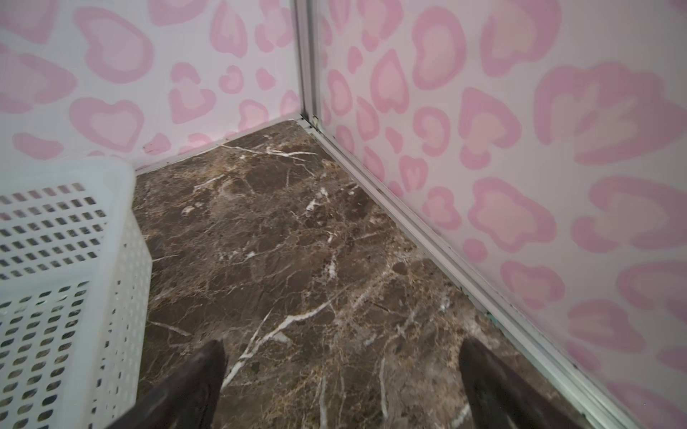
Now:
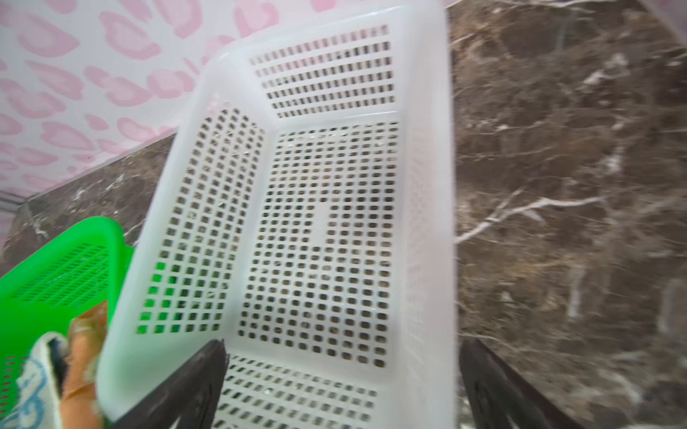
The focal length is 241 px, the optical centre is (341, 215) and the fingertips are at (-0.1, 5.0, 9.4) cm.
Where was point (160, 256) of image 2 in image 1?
out of view
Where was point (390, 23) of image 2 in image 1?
[82, 181]
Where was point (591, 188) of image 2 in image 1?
[321, 296]
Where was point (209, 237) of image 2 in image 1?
out of view
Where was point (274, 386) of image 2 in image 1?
out of view
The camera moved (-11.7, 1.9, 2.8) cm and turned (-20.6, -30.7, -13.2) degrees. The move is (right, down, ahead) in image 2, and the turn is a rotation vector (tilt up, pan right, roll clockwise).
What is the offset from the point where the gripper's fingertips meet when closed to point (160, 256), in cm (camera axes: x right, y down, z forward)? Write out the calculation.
In image 1: out of view, so can't triangulate
Depth by eye ≈ 22.5 cm
Right of the camera ≈ -17.0 cm
Down from the camera ≈ 3.6 cm
Offset = (right, down, depth) - fingertips = (-17.0, 3.6, 22.5) - (-0.1, 5.0, 9.4) = (-16.9, -1.4, 13.1) cm
Would closing now pinch that exact spot? no
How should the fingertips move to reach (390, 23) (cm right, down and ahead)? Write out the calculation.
In image 1: (82, 181)
Lens distortion: small
With the camera's turn undone = (82, 181) rotated by (20.6, 30.7, 13.2) degrees = (273, 72)
Parallax in x = 273 - 390 = -117 px
Pixels from centre = 273 - 341 = -68 px
Depth = (focal length · move right - pixels from centre · move ahead) / parallax = (241 · (-11.7) - (-68) · 2.8) / (-117) = (-2819.7 - (-190.4)) / (-117) = -2629.3 / (-117) = 22.5 cm
Right of the camera ≈ 4.5 cm
Down from the camera ≈ -16.8 cm
Offset = (right, down, depth) - fingertips = (4.5, -16.8, 22.5) - (-0.1, 5.0, 9.4) = (4.6, -21.8, 13.1) cm
Would closing now pinch that exact spot? no
